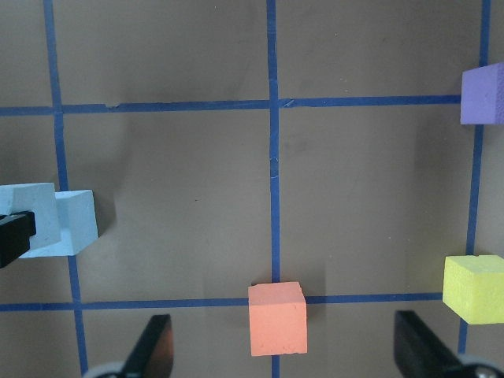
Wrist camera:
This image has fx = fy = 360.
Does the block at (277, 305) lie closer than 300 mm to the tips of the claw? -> Yes
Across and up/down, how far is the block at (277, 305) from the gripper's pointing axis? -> 12 mm to the right, 85 mm down
